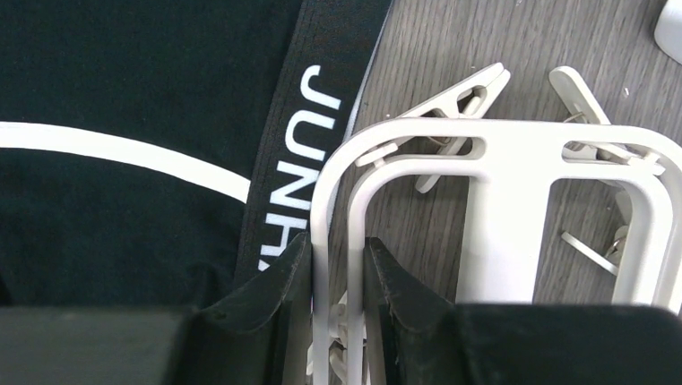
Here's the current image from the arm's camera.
What's the camera's distance to the point at column 304, row 364? 11.9 centimeters
Give the range difference of the point at column 528, row 90 relative to the point at column 541, row 208. 2.8 centimeters
What depth would a depth sensor at the camera report for the point at column 70, row 105? 14.2 centimeters
